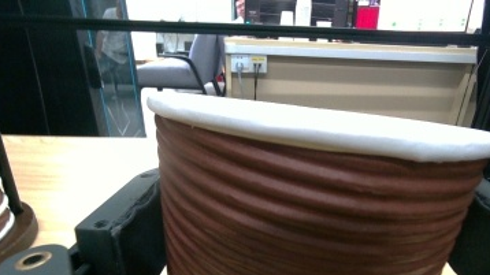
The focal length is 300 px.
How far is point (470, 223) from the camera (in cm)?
7.5
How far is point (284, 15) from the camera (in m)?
1.514
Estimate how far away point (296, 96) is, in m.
1.512
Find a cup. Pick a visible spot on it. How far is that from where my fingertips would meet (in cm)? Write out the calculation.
Where the fingertips would meet: pixel (300, 181), depth: about 11.2 cm
Cup: pixel (316, 226), depth: about 5.1 cm
Ahead = object depth - fingertip depth = 5.1 - 11.2 = -6.1 cm
Right of the fingertips: about -0.2 cm
Down from the fingertips: about 0.4 cm
Straight-line distance = sqrt(ahead^2 + right^2 + down^2) = sqrt((-6.1)^2 + (-0.2)^2 + 0.4^2) = 6.1 cm
